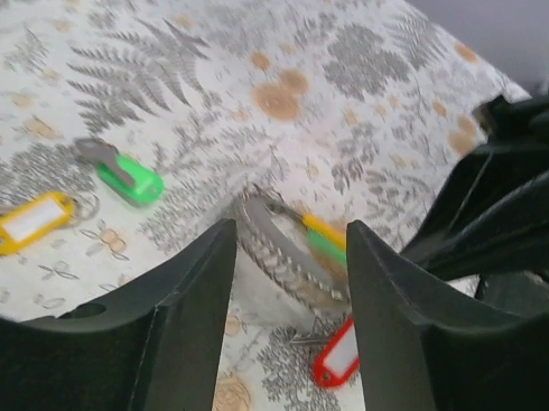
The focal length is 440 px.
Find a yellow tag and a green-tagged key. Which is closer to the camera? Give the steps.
Yellow tag: at (52, 209), depth ≈ 25.2 cm
Green-tagged key: at (126, 176), depth ≈ 27.9 cm
Compare the depths: 25.2 < 27.9
Answer: yellow tag
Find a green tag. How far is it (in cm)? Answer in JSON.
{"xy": [148, 187], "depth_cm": 28.0}
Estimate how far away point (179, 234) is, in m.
0.281
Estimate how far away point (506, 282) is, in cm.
37.3
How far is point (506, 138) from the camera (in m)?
0.213
